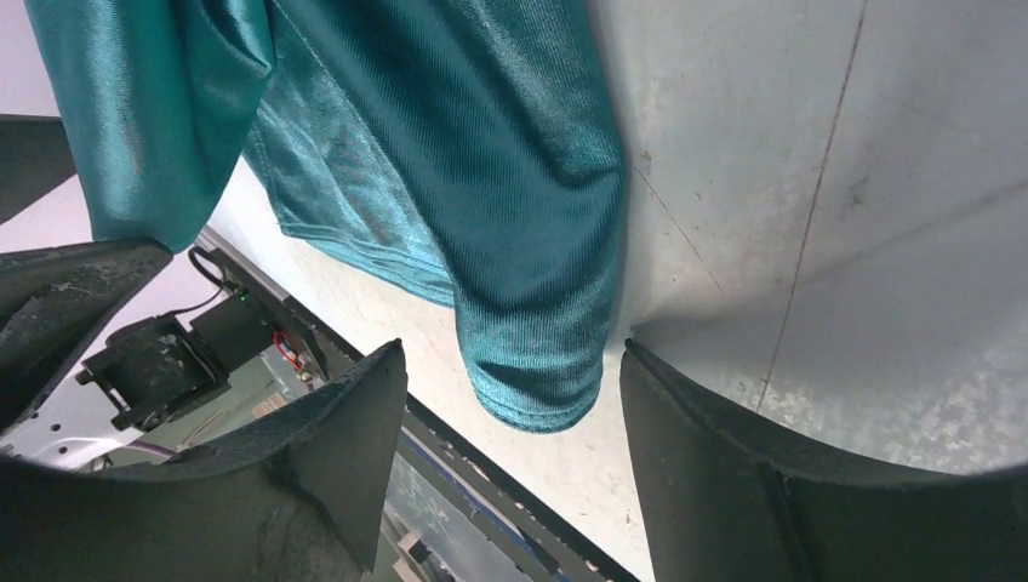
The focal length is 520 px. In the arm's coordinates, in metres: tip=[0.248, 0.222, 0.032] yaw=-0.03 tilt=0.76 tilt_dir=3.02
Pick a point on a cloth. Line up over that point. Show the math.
Cloth: pixel (412, 114)
Going straight down, the gripper lands at: (512, 350)
Offset right in the image ≈ -0.030 m
Offset up in the image ≈ 0.061 m
Image right, in the arm's axes = (cos(yaw), sin(yaw)) = (cos(-0.03), sin(-0.03)) = (1.000, -0.030)
Image up, in the arm's axes = (-sin(yaw), cos(yaw)) = (0.030, 1.000)
Move = offset right · image right + offset up · image up = -0.030 · (1.000, -0.030) + 0.061 · (0.030, 1.000) = (-0.028, 0.062) m
Target = tip + move = (0.248, 0.222) + (-0.028, 0.062) = (0.220, 0.284) m
Distance to move = √((-0.028)² + 0.062²) = 0.068 m
Lined up before moving (within 0.02 m)? 0.068 ≥ 0.02, so no
